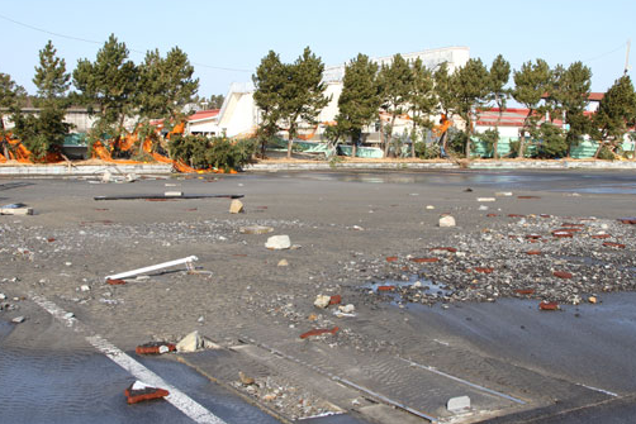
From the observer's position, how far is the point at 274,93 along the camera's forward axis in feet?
169

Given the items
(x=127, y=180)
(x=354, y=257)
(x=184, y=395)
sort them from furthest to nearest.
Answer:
(x=127, y=180) > (x=354, y=257) > (x=184, y=395)

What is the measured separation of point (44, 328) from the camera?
660 cm

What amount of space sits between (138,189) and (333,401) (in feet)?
74.1

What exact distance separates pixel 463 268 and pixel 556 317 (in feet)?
7.85

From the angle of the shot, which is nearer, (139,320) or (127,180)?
(139,320)

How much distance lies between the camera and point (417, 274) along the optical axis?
9.21 meters

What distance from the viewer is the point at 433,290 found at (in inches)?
325

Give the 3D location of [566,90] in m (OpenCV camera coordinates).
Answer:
(24.19, -11.82, 65.62)

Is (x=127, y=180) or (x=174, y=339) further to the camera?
(x=127, y=180)

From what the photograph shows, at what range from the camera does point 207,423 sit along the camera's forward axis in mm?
4358

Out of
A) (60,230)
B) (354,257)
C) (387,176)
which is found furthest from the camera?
(387,176)

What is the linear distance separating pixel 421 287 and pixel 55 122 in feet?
122

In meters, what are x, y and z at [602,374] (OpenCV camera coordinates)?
(2.25, 1.29, 5.38)

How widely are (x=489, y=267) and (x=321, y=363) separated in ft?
15.4

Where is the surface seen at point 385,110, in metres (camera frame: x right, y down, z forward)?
(6.27, -9.38, 62.97)

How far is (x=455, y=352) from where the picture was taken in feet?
19.4

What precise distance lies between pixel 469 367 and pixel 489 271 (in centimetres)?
397

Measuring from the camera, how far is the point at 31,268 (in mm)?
9360

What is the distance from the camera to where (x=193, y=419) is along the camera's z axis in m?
4.43

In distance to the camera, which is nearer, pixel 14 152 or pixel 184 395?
pixel 184 395

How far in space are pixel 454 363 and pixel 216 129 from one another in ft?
226

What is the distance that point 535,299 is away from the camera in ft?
25.9
